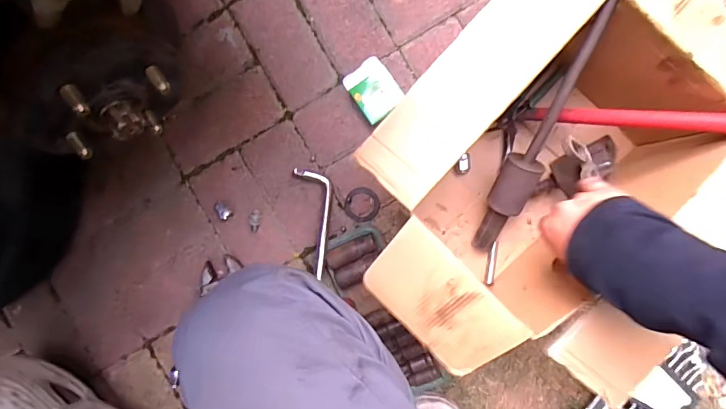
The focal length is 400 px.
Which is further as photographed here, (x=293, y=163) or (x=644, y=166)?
(x=293, y=163)

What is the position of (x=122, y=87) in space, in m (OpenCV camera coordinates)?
(-0.215, -0.104, 0.361)

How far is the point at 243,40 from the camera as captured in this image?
0.646 metres

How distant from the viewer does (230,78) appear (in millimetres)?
652

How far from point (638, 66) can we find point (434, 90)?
0.814ft

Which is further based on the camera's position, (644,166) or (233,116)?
(233,116)

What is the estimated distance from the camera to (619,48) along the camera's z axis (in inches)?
18.69

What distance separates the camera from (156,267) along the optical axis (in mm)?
655

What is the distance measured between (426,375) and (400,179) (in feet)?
1.127

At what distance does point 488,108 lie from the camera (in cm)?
42.4

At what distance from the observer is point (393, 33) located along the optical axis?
0.630 metres

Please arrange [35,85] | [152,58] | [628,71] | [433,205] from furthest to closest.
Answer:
[433,205] > [628,71] > [152,58] > [35,85]

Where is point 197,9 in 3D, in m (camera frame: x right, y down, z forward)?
(-0.265, -0.312, 0.647)

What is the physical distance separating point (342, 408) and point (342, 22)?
0.548 metres

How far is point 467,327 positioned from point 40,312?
0.698 m

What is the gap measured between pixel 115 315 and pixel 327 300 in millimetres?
495

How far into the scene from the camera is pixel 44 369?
0.619m

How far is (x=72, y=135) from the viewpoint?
383 millimetres

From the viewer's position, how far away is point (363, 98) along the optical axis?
61.8 cm

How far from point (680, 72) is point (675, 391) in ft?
1.483

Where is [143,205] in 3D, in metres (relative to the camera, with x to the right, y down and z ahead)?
(-0.359, 0.002, 0.662)

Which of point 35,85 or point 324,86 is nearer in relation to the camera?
point 35,85

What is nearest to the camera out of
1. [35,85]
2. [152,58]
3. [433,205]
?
[35,85]
